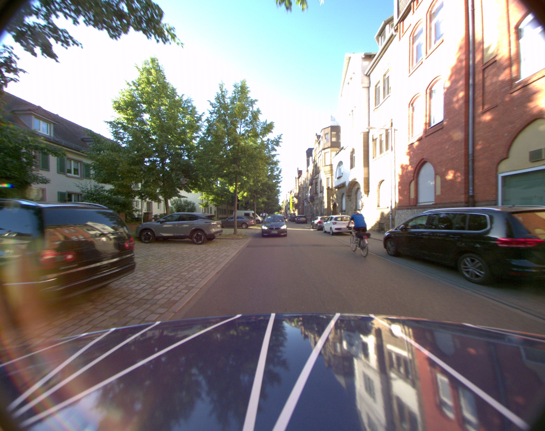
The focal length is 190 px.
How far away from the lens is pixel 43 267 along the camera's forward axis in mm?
2510

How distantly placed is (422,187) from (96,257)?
515 inches

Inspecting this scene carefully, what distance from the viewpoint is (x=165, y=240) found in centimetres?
964

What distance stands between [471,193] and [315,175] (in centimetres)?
3129

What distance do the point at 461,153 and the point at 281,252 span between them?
8.45m

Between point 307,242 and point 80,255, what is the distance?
9737 millimetres

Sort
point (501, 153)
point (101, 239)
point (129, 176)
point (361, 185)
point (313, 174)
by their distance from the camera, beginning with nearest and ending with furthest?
point (101, 239), point (501, 153), point (129, 176), point (361, 185), point (313, 174)

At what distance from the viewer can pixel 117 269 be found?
3.50 metres

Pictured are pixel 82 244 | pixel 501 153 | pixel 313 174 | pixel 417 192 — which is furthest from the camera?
pixel 313 174

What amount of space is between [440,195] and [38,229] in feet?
41.5

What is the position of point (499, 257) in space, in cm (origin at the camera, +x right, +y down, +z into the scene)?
(425, 74, 360)

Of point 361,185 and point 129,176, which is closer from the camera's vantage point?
point 129,176

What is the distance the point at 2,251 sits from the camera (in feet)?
8.41

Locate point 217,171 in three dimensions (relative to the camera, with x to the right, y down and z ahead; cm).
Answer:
(-353, -286, 1199)

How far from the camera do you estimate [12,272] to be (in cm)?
230

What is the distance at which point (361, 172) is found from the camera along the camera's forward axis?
16.5 m

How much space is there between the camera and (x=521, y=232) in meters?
3.56

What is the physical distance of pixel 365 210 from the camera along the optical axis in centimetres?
1686

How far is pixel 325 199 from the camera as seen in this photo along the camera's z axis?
30524mm

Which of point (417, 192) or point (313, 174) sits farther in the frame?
point (313, 174)

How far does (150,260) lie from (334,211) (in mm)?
23800

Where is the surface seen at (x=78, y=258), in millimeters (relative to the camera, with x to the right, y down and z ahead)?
(-2914, 605, 2862)

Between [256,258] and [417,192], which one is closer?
[256,258]
